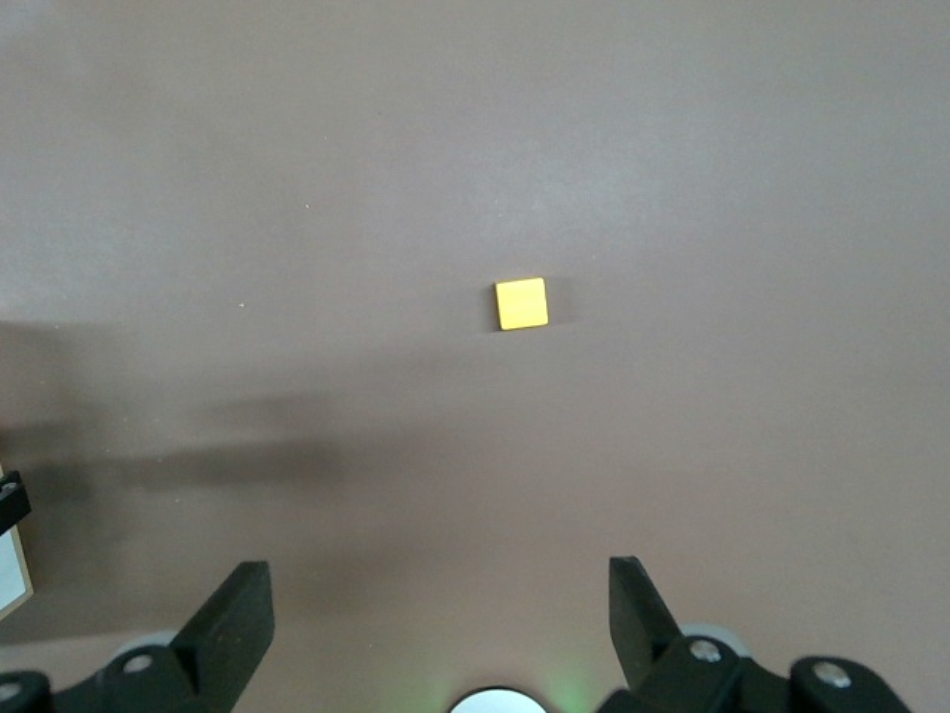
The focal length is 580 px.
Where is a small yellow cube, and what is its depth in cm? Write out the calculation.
Location: (523, 297)
Edges: (519, 279), (525, 326)
Size in pixels = sqrt((525 - 519)^2 + (326 - 279)^2) = 47 px
Physical size ≈ 5.2 cm
Depth = focal length * physical size / size in pixels = 580 * 5.2 / 47 = 64.2 cm
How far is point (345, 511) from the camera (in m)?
0.70
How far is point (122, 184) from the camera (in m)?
0.64
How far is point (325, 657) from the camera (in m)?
0.74
